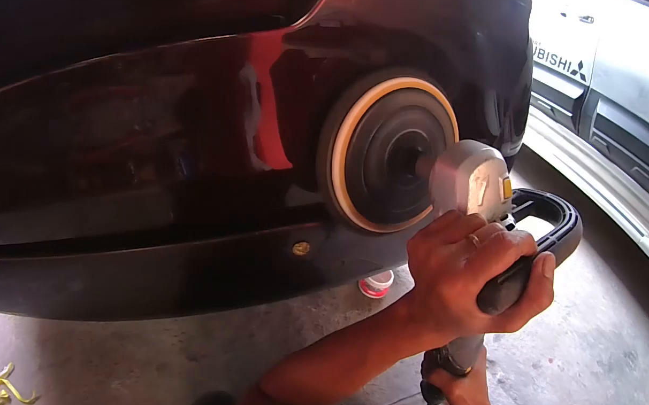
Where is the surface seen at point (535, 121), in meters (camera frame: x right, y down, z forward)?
(1.300, -0.482, 1.667)

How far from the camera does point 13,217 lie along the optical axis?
35.67 inches

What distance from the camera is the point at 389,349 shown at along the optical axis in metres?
0.260

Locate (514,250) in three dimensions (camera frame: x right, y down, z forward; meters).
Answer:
(0.114, 0.029, 0.172)

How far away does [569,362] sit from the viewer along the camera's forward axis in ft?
3.118

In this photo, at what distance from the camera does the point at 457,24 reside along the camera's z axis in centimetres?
34.6

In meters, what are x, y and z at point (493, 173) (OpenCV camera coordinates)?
(0.140, -0.023, 0.246)

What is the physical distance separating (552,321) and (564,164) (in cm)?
91.5

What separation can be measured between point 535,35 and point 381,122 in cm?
183.0

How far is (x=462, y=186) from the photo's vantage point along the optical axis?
0.243 metres

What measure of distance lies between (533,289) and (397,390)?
36.17 inches

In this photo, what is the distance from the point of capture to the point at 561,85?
4.274 ft

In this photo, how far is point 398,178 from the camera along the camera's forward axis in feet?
1.153

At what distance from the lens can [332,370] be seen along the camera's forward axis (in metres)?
0.288

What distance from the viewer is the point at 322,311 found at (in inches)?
44.02
